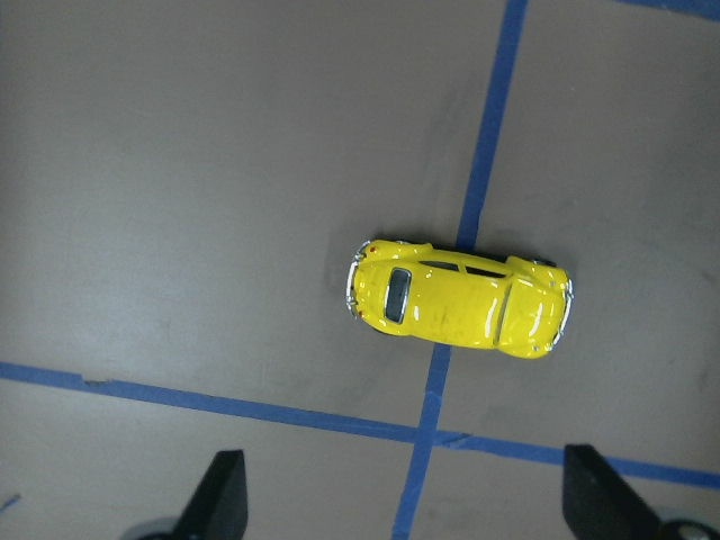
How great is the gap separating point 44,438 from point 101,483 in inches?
1.62

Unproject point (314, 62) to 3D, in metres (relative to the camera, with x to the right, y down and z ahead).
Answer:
(-0.023, -0.099, 0.250)

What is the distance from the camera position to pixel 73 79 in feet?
0.825

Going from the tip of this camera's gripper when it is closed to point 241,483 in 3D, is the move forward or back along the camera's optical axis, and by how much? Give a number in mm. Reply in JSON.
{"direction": "back", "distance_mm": 19}

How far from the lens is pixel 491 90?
0.253 meters

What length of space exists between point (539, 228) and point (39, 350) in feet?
0.899

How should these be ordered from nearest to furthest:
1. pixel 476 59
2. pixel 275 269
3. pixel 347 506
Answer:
1. pixel 476 59
2. pixel 275 269
3. pixel 347 506

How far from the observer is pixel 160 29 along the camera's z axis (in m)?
0.247

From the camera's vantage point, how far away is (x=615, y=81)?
25.3cm

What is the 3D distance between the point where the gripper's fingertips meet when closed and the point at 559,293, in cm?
13.3

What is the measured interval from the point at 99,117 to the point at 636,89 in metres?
0.262

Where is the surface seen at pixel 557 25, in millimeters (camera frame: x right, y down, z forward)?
(92, -116, 247)

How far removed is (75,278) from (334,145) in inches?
5.99

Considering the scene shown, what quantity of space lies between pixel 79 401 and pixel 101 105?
0.160 m

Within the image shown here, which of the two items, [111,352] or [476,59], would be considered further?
[111,352]

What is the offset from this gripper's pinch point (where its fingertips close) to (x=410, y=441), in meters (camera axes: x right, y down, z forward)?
(0.015, 0.039, 0.136)

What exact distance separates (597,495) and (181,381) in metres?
0.225

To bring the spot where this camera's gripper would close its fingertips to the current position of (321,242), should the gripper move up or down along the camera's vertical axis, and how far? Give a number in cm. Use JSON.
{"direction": "up", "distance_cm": 7.2}

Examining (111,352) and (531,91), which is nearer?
(531,91)

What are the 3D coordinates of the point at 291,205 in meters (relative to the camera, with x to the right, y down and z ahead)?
(-0.036, -0.033, 0.266)

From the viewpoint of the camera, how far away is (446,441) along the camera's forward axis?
0.971 feet

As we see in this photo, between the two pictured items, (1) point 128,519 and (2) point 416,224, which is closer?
(2) point 416,224

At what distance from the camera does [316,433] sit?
0.294m

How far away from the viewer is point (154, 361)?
11.19 inches

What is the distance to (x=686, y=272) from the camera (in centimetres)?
27.4

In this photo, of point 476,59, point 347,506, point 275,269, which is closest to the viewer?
point 476,59

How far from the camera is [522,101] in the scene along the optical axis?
10.03 inches
